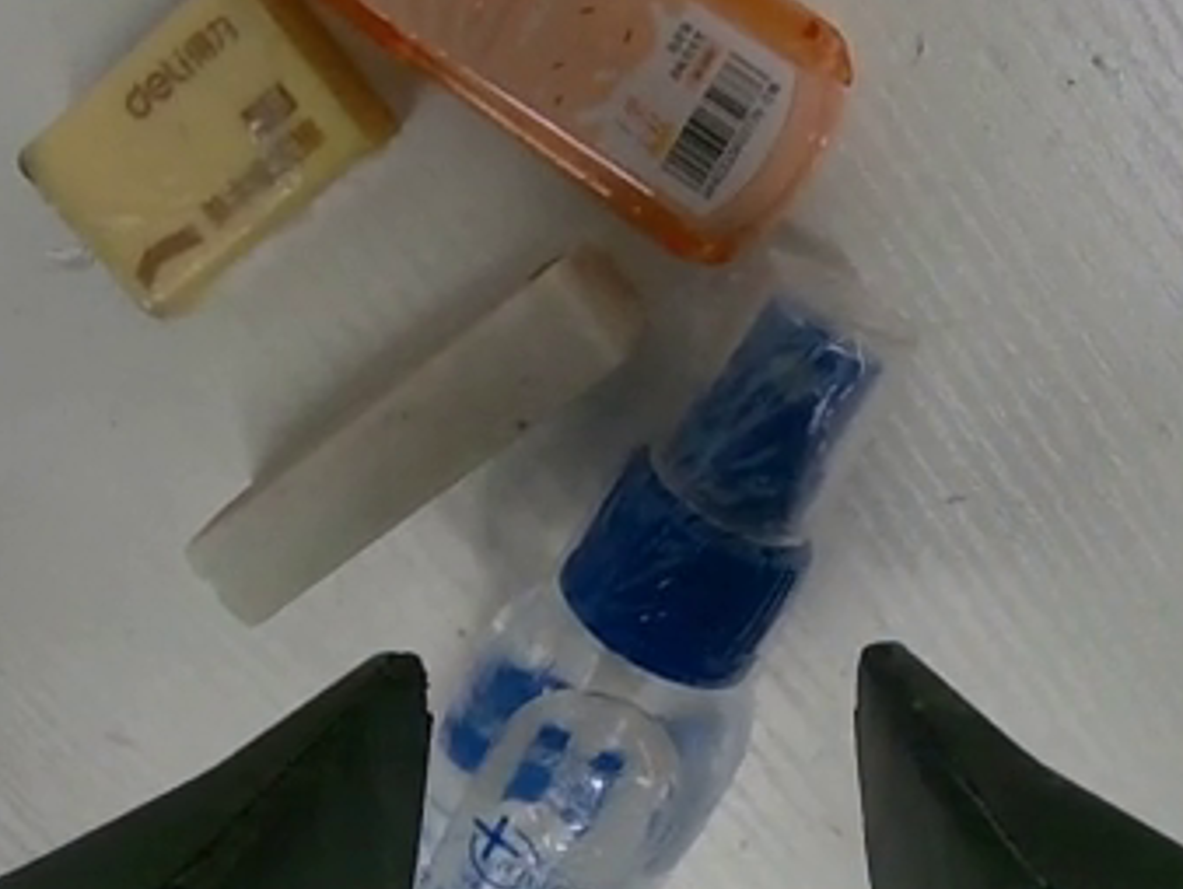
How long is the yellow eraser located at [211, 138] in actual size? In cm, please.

3.4 centimeters

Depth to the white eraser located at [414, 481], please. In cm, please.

14.7 centimeters

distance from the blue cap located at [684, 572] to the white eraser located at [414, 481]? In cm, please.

3.1 centimeters

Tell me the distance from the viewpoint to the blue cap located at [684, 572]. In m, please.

0.139 meters

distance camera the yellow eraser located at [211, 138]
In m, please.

0.139 meters

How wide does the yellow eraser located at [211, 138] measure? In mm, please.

22 millimeters

